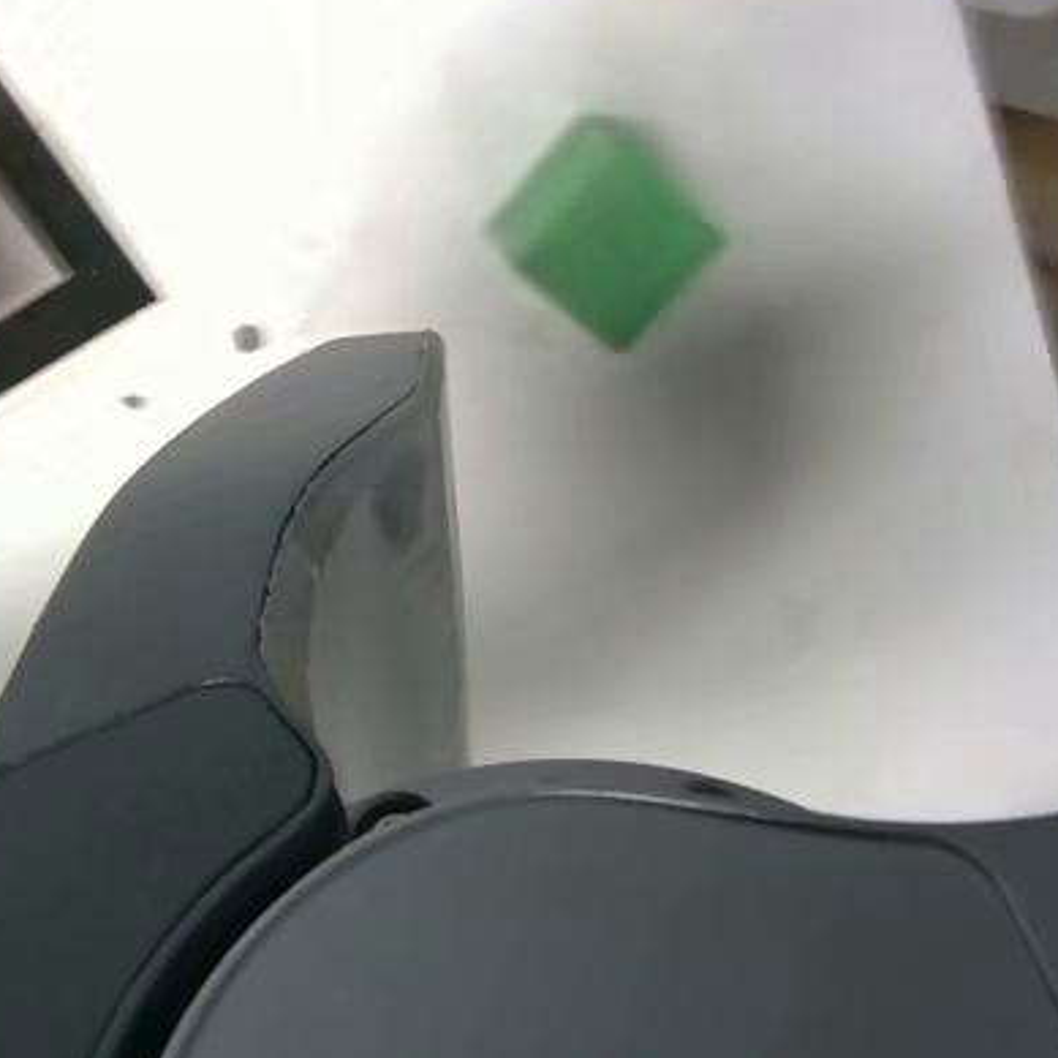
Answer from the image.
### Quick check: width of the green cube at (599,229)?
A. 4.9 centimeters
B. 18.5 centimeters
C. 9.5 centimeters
A

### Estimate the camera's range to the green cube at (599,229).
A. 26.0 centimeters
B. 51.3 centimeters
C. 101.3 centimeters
A

